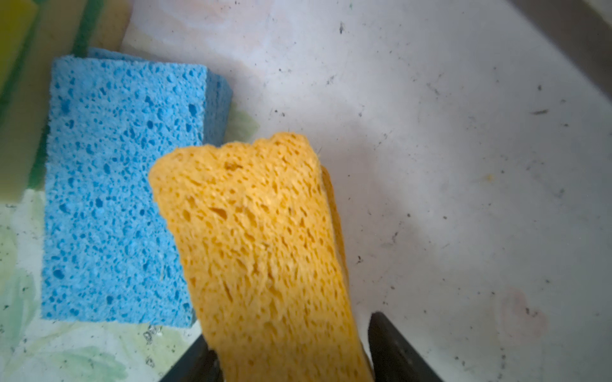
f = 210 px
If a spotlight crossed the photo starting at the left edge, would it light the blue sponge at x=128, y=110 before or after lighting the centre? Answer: before
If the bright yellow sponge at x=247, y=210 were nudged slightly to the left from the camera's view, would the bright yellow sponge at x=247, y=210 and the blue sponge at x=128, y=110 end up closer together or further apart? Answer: closer together
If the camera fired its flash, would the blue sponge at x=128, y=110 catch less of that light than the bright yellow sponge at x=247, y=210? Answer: yes
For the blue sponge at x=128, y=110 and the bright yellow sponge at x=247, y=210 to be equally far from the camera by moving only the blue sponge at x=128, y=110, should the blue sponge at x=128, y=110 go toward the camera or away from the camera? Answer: toward the camera
